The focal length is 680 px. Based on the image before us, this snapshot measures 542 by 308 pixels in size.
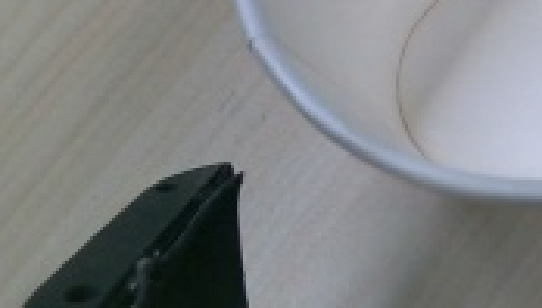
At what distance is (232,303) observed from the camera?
96mm

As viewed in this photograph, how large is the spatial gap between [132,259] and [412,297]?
9.9 cm

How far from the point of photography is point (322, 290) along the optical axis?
0.17m

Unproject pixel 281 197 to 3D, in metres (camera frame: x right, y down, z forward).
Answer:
(0.003, 0.011, 0.172)

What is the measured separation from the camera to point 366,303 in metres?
0.16

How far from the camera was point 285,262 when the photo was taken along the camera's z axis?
16.9 cm

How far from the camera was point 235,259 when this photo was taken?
0.10 metres

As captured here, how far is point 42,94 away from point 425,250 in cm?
10.9

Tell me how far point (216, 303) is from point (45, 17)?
0.431 ft

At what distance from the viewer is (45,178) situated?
190 millimetres

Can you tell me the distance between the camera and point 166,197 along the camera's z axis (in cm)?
9.2

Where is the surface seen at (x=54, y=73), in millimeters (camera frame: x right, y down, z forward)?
(-55, -21, 195)

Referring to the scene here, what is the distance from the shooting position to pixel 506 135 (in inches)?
6.25

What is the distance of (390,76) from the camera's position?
0.531 ft

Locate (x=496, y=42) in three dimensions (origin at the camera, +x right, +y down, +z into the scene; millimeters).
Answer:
(57, -29, 163)
